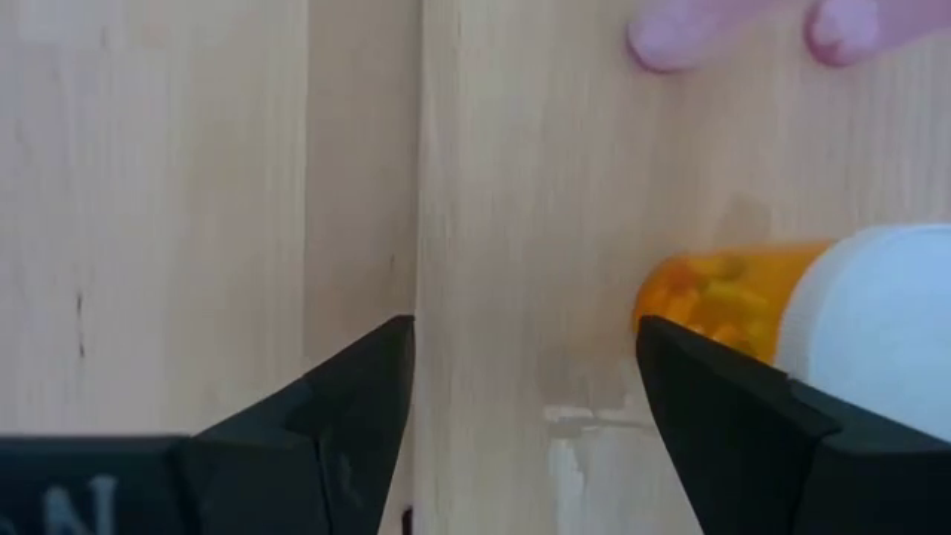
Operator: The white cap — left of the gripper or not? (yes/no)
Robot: no
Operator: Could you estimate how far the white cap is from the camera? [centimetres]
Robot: Around 7 centimetres.
